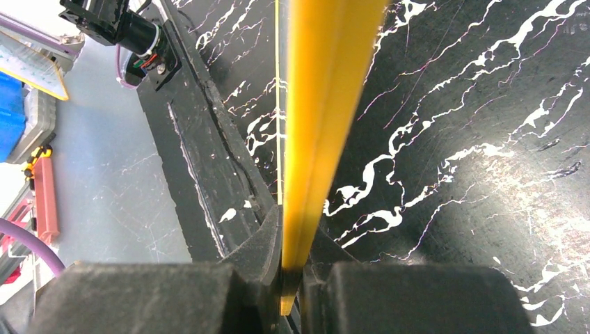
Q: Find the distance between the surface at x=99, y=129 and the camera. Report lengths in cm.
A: about 61 centimetres
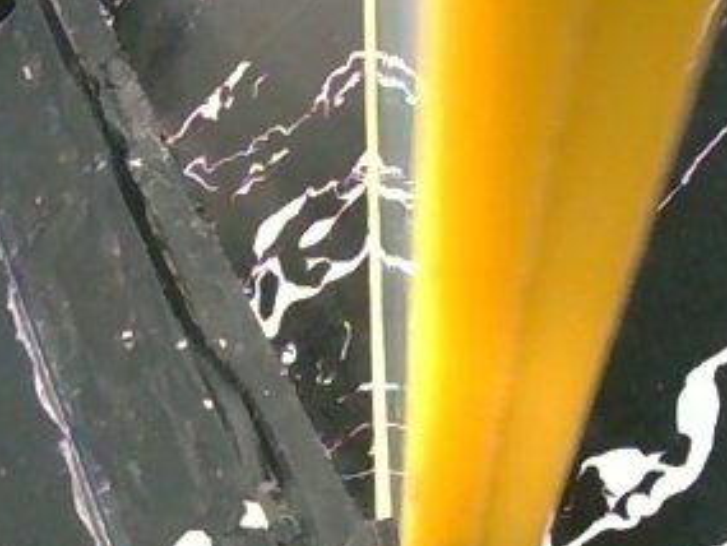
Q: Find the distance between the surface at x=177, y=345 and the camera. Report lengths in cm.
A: about 41 centimetres
